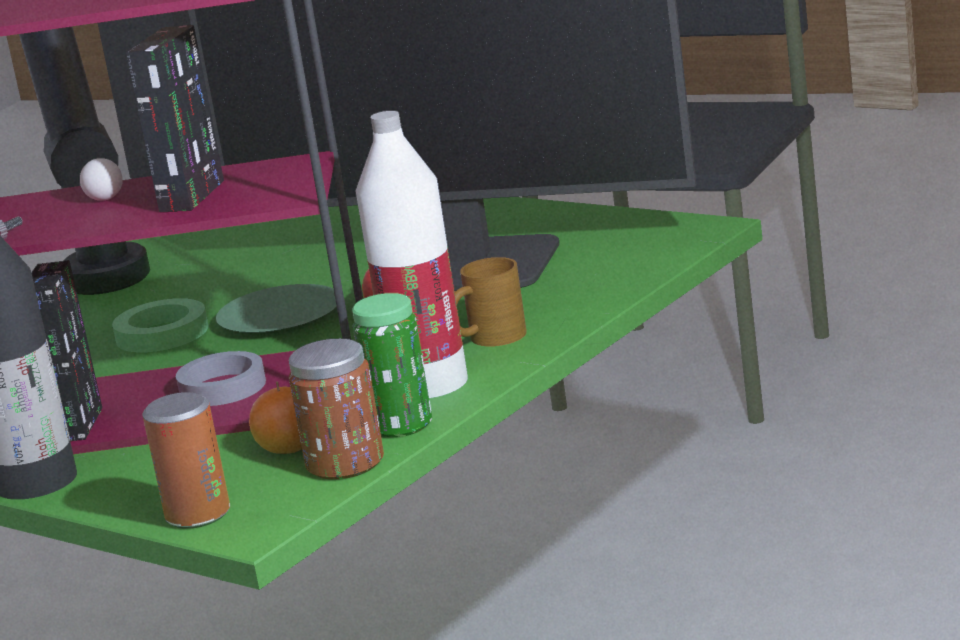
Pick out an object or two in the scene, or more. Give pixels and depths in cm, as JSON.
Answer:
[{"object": "bottle", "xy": [411, 248], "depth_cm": 231.5}, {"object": "plate", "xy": [277, 308], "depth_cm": 270.0}]

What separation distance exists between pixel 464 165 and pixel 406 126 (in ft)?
0.28

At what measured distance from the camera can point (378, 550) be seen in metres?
3.55

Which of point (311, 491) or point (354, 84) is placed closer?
point (311, 491)

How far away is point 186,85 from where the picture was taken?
2314 mm

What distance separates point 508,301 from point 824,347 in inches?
67.33

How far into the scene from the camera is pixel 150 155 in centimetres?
230.2

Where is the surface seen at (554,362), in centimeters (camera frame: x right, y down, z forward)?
(8.3, 4.8, 243.0)

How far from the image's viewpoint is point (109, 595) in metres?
3.54

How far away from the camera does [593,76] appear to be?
8.560 ft

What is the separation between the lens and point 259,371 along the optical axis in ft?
8.01

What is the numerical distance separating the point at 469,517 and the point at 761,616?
623 mm

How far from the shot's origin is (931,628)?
121.24 inches

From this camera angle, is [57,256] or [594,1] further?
[57,256]

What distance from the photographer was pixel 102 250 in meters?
2.86

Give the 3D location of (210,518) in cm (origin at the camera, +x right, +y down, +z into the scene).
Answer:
(-26.7, 19.7, 215.2)

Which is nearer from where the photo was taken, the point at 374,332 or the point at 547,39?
the point at 374,332

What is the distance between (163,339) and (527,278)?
0.45 m
